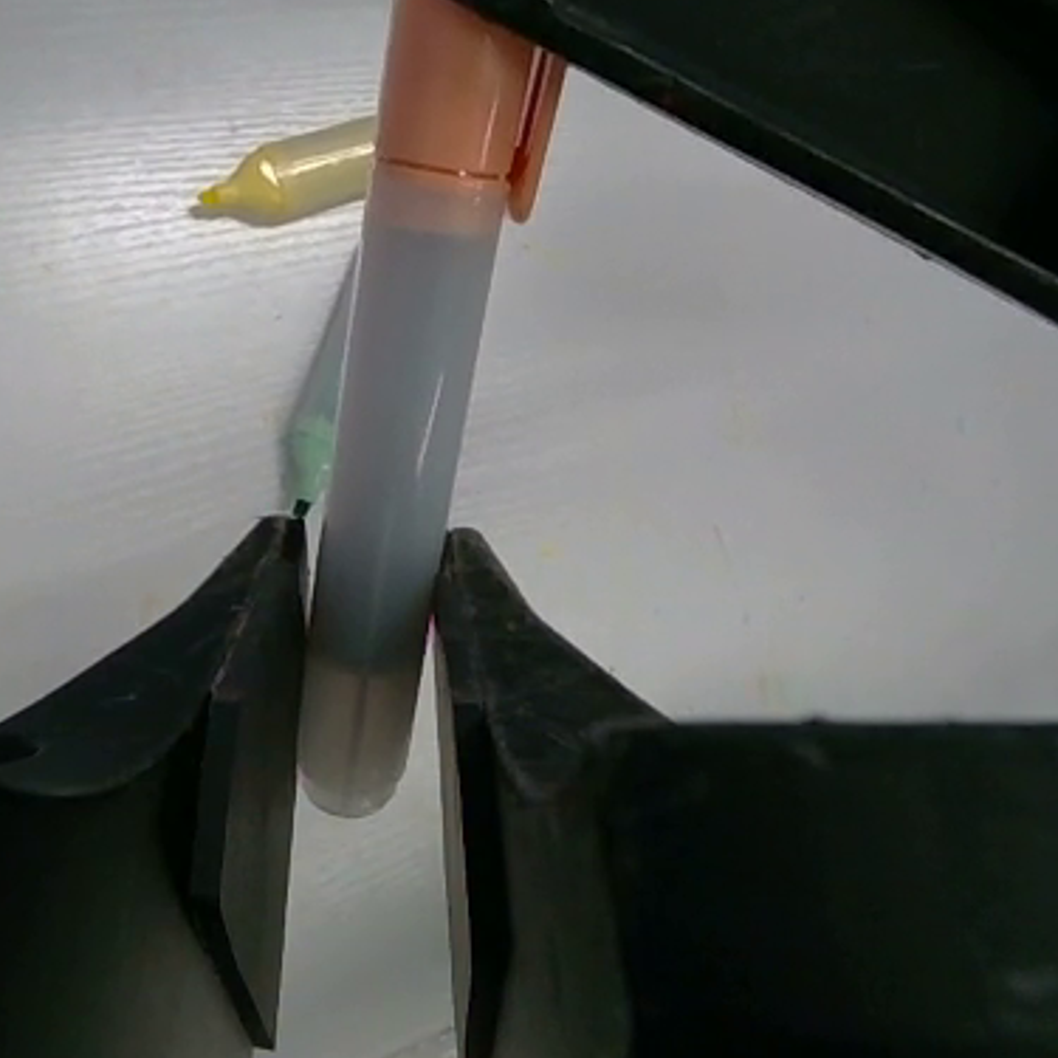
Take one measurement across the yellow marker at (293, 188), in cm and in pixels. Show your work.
True size ~ 2.4 cm
Edge pixels: (281, 142), (301, 216)
Apparent size = sqrt((301 - 281)**2 + (216 - 142)**2) = 77 px
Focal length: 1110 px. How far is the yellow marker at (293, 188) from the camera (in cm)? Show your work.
Distance from the camera = focal length * true size / apparent size = 1110 * 2.4 / 77 = 34.6 cm
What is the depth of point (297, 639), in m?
0.137
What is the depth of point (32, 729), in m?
0.080
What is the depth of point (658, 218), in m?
0.426
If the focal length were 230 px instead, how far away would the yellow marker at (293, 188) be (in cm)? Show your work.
Distance from the camera = focal length * true size / apparent size = 230 * 2.4 / 77 = 7.2 cm
